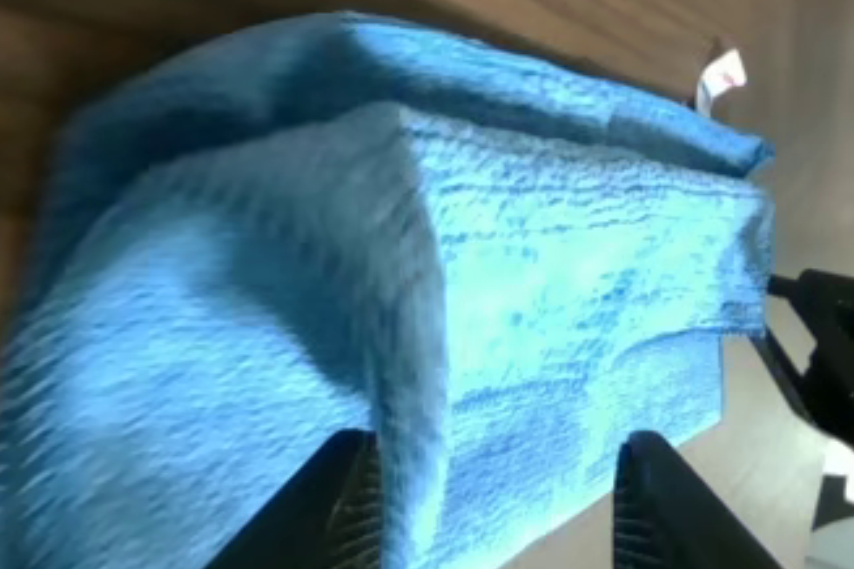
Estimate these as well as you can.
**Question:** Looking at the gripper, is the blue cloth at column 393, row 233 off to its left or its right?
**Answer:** Left

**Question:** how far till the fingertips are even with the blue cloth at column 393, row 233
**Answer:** 3.1 cm

